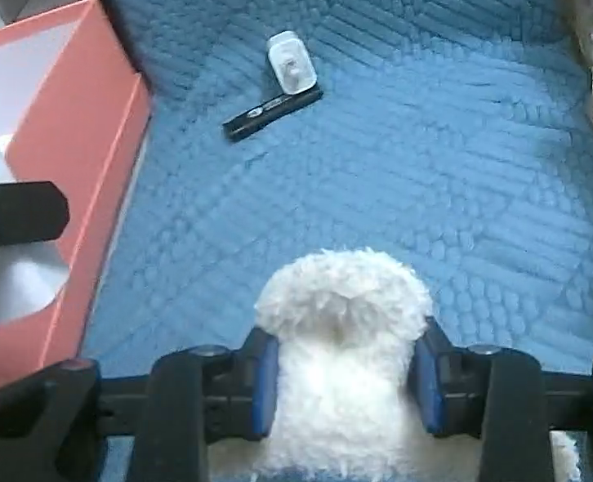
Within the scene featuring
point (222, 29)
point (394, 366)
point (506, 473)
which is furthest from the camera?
point (222, 29)

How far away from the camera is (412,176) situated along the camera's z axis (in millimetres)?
403

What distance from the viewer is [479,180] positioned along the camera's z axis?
38.4 centimetres

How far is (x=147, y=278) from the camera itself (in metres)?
0.412

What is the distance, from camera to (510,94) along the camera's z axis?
0.421 metres

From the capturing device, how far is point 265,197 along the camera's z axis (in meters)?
0.427

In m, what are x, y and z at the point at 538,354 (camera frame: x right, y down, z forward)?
(0.128, 0.063, 0.304)

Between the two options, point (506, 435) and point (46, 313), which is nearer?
point (506, 435)

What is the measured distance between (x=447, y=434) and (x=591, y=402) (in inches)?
1.04

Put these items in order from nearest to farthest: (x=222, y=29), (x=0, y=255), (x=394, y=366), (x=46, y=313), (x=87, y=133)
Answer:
(x=394, y=366)
(x=0, y=255)
(x=46, y=313)
(x=87, y=133)
(x=222, y=29)

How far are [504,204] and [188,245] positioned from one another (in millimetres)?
214

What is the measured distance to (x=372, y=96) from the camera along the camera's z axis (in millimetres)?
461

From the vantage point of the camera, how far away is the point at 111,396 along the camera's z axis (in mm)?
90

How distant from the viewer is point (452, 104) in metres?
0.433

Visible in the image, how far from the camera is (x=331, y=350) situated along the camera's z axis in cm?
12.1

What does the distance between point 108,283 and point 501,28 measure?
360 mm

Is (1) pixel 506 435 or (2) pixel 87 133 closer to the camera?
(1) pixel 506 435

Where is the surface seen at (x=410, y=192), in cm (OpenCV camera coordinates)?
(7.5, -3.2, 39.6)

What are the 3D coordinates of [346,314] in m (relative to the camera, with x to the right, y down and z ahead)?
(0.010, 0.015, 0.121)

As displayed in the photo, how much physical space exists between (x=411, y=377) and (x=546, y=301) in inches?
9.28

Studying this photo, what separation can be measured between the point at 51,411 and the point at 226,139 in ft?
1.355

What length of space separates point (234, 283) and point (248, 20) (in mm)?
222

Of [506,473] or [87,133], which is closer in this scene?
[506,473]
